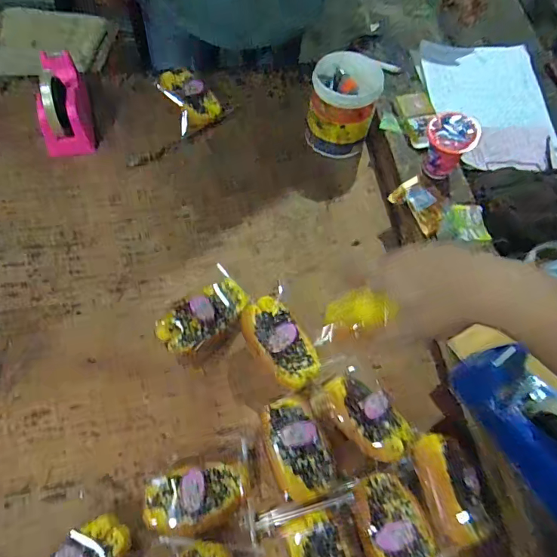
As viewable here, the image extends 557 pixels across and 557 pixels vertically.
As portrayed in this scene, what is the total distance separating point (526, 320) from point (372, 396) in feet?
0.875

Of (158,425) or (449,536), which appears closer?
(449,536)

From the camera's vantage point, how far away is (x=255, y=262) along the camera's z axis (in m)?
0.659

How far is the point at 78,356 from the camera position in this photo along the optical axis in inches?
22.97

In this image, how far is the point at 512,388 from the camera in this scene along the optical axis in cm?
45.4

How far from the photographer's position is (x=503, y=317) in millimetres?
300

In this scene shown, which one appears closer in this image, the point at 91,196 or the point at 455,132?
the point at 455,132

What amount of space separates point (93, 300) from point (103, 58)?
82.4 cm

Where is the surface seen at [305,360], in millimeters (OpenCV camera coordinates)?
(34, 103, 558)

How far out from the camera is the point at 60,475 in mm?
518

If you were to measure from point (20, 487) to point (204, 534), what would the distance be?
0.221 meters

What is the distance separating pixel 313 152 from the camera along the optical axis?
769 millimetres

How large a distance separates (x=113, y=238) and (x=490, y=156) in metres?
0.641

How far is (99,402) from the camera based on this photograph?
0.559 metres

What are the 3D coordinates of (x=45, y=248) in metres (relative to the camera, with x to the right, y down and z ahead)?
(-0.344, -0.044, 0.658)

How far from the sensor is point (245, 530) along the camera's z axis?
0.489 meters

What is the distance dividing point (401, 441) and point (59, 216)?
57.8cm

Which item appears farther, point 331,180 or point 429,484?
point 331,180

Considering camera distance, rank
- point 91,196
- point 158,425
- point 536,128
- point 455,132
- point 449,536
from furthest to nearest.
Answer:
point 536,128 > point 91,196 > point 455,132 > point 158,425 > point 449,536

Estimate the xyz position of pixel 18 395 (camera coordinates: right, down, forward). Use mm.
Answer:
(-322, 144, 552)

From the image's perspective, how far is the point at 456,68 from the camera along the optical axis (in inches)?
34.45

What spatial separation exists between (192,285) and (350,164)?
0.339 m

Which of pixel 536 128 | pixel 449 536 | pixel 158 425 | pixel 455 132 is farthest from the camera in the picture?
pixel 536 128
